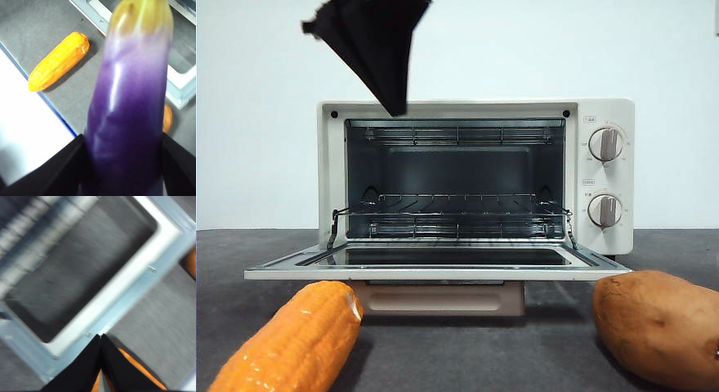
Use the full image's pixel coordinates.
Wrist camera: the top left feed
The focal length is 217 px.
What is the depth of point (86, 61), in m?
0.416
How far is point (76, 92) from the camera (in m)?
0.396
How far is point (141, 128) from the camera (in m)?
0.098
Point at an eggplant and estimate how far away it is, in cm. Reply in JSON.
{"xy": [129, 98], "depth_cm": 9.6}
